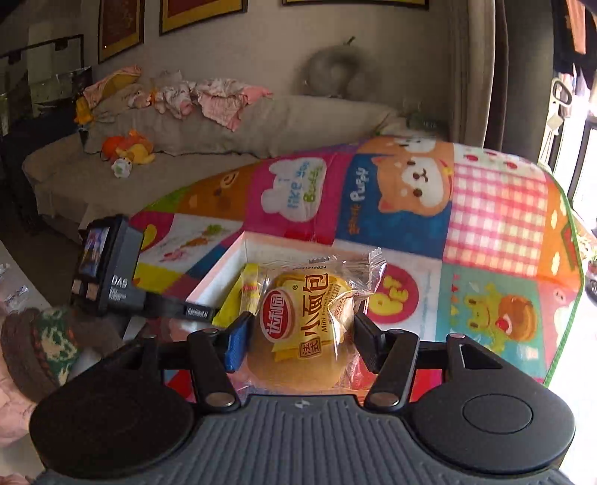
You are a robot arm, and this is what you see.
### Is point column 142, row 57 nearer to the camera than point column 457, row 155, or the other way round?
Point column 457, row 155 is nearer.

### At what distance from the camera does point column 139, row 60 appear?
55.3 inches or so.

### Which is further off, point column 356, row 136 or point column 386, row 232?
Point column 356, row 136 is further away.

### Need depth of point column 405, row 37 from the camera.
Somewhere near 34.5 inches.

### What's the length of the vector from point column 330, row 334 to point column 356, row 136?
Looks like 40.3 inches.

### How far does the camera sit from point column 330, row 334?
Its depth is about 4.5 inches.

